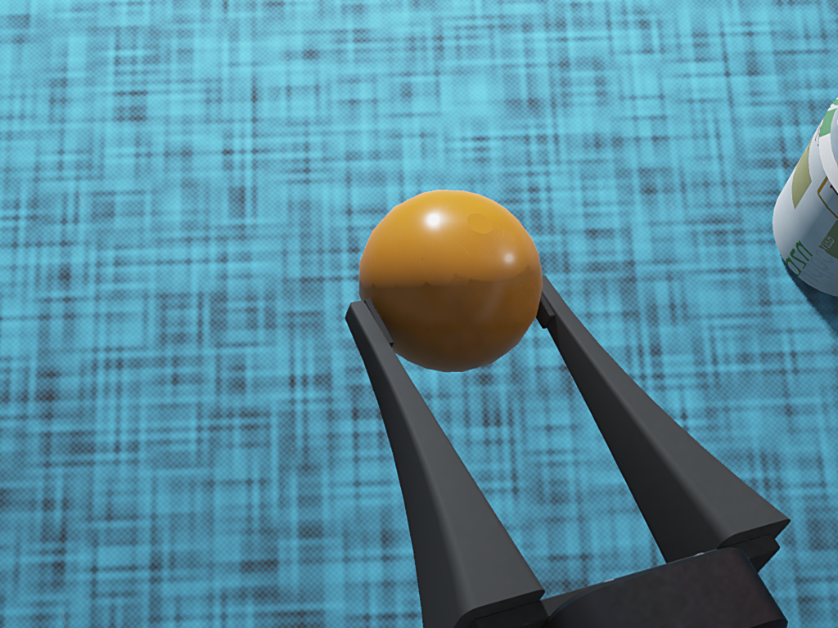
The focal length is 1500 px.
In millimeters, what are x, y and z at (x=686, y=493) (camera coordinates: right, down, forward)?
(83, 56, 466)

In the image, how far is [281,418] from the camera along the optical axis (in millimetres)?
657

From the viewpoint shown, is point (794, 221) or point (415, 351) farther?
point (794, 221)

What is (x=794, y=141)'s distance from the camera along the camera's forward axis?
2.315ft

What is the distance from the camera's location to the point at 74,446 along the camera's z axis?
0.651 meters

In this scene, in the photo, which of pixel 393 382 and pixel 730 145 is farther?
pixel 730 145

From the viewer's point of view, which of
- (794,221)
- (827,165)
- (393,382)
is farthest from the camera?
(794,221)

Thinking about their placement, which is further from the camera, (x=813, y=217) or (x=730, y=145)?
(x=730, y=145)

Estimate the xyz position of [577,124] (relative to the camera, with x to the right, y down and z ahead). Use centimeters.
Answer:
(7.5, -9.0, 70.7)

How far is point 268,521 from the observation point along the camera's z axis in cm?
64.1

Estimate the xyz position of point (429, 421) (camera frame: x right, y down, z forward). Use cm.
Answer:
(0.3, 3.3, 45.6)

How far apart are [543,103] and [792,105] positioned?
0.389 feet

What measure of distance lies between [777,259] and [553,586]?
184 mm

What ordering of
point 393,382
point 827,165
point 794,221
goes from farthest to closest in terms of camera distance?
1. point 794,221
2. point 827,165
3. point 393,382

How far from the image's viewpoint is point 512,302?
481 millimetres

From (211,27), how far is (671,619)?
41.8 cm

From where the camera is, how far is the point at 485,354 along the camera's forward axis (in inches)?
19.24

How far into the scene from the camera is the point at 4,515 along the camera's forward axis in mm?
641

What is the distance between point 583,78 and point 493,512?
33.4 centimetres

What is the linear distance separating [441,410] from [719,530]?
0.720ft

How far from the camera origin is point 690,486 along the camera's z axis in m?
0.466

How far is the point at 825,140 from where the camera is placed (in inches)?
23.90

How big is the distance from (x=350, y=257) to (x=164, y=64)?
135mm
